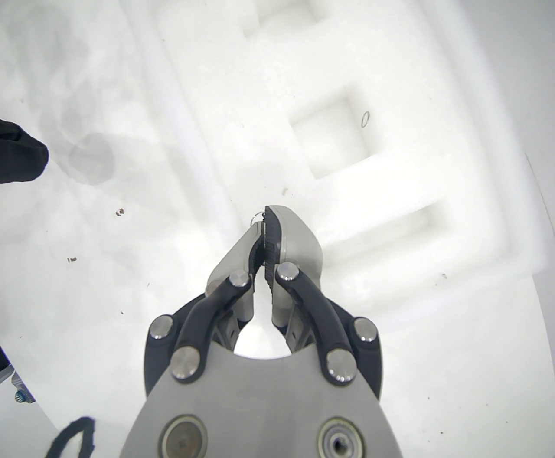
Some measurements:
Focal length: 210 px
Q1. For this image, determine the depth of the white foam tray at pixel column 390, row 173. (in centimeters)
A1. about 13.8 cm

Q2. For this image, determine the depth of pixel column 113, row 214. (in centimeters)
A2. about 19.8 cm

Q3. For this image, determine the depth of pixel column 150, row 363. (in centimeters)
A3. about 6.3 cm

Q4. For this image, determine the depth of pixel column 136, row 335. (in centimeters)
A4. about 21.2 cm

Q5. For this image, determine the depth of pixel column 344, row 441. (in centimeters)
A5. about 4.4 cm

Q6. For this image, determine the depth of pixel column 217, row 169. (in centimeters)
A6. about 14.5 cm

